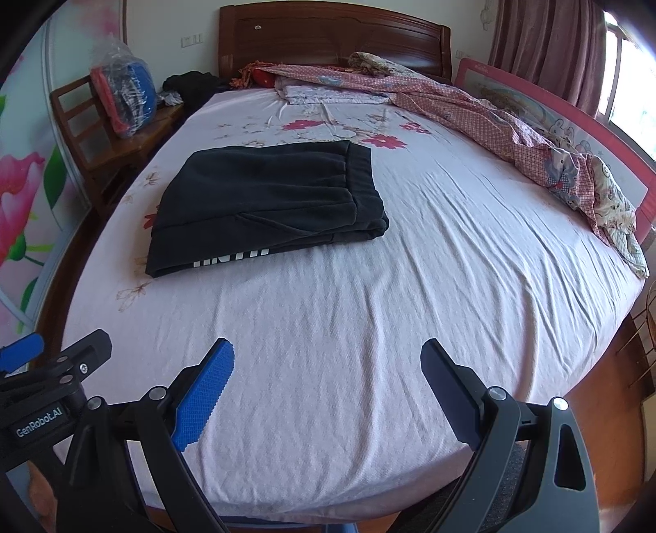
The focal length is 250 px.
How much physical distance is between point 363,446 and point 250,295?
7.13 inches

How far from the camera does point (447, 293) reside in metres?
0.271

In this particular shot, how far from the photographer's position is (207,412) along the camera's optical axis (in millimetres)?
78

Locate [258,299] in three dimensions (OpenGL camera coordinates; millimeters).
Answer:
(-71, -25, -250)

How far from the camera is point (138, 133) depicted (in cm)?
76.3

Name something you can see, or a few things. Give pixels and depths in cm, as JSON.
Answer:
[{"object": "folded black pants", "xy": [266, 197], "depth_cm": 27.1}]

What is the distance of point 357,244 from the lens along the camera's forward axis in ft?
1.017

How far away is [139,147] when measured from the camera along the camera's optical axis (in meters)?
0.648

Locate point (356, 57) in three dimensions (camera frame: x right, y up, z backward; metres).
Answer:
(0.175, 1.345, -1.132)

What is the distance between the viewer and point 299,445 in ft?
0.567

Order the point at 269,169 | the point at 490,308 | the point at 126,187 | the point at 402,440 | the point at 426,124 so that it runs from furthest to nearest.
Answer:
1. the point at 126,187
2. the point at 426,124
3. the point at 269,169
4. the point at 490,308
5. the point at 402,440

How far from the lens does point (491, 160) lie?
582 mm

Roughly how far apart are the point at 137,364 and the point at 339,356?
8.08 inches

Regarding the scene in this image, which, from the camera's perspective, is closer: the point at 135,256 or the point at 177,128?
the point at 135,256

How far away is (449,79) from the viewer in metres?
1.441

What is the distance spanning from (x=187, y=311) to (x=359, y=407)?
192mm

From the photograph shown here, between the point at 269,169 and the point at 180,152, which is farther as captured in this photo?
the point at 180,152

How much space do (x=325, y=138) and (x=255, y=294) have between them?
1.469ft
